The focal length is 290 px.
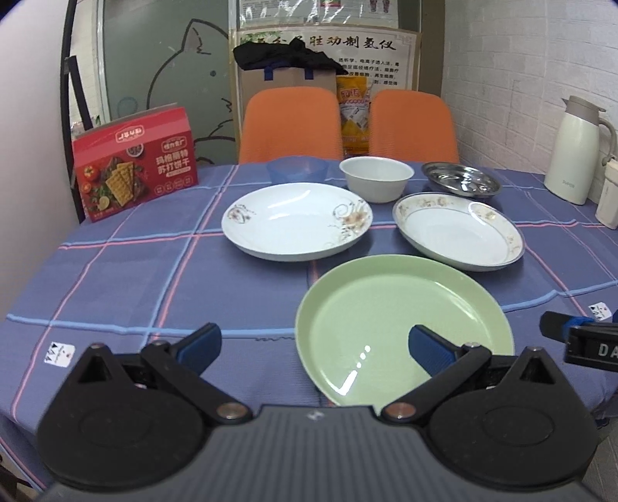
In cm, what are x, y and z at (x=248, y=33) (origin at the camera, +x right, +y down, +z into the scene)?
(-33.8, -107.9, 104.7)

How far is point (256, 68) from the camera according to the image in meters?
1.02

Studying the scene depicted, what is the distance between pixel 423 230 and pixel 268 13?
1.36 m

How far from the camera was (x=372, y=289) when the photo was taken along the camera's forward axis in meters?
0.27

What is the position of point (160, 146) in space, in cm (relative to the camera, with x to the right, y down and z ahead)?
(-27.4, -19.1, 41.8)

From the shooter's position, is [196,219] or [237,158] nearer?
[196,219]

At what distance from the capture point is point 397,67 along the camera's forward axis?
3.880 ft

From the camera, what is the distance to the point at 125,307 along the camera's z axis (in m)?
0.24

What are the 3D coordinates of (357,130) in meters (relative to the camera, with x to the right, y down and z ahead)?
(0.178, -0.588, 1.241)

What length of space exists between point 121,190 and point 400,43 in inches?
54.44

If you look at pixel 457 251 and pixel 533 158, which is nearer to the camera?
pixel 457 251

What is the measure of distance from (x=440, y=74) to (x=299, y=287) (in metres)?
1.49

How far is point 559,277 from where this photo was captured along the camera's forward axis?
27.2cm

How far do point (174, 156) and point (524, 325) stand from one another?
0.56m

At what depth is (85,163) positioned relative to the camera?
341 millimetres

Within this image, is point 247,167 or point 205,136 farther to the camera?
point 205,136

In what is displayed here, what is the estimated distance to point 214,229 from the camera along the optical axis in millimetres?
362

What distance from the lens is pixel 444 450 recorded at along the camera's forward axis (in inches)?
1.72

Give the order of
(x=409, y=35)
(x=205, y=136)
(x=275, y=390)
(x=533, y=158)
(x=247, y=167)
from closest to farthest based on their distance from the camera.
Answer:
(x=275, y=390) < (x=247, y=167) < (x=533, y=158) < (x=409, y=35) < (x=205, y=136)

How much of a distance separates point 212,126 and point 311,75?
0.62 metres

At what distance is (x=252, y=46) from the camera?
1.00m

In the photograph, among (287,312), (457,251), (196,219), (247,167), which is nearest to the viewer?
(287,312)

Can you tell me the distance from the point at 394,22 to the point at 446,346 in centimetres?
152.4
